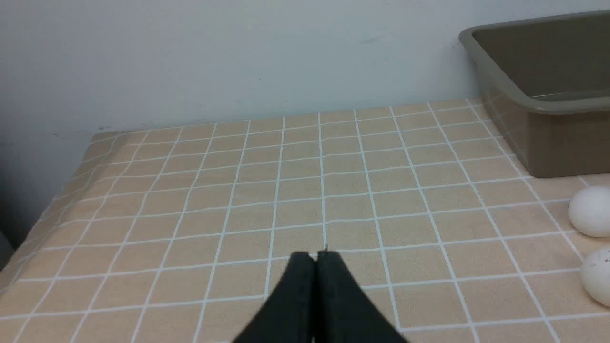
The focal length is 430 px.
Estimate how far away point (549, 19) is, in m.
0.499
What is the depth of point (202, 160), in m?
0.525
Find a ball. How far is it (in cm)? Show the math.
Pixel: (589, 204)
Endpoints: (589, 186), (589, 235)
Size in pixels = 235 - 186 = 49 px
Actual size ≈ 3.7 cm
Distance = focal length * actual size / size in pixels = 430 * 3.7 / 49 = 32.5 cm
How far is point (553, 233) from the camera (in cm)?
34.7
